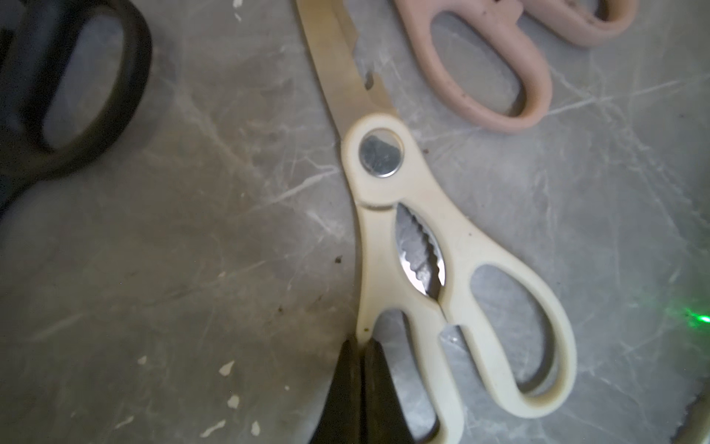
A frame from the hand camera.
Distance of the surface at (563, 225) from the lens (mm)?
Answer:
Roughly 88mm.
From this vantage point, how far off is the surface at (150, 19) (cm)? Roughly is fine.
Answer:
Estimated at 8cm.
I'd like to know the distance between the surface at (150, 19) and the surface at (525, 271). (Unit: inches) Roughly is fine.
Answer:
Just about 6in.
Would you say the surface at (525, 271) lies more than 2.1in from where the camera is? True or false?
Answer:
true
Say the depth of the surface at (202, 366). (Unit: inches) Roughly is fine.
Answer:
It's 3in away.
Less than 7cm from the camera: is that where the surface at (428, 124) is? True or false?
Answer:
false
